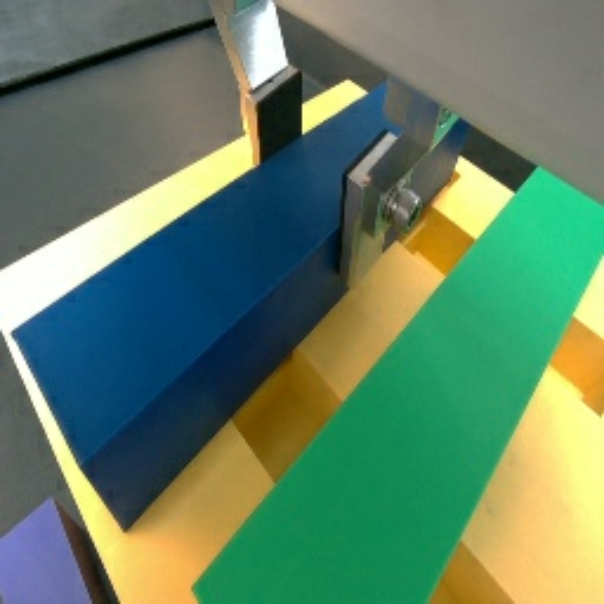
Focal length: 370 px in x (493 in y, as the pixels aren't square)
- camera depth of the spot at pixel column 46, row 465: 165 mm
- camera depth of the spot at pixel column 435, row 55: 61 mm
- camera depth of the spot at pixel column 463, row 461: 94 mm
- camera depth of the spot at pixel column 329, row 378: 137 mm
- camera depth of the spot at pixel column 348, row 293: 158 mm
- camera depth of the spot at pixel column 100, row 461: 80 mm
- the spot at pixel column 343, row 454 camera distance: 93 mm
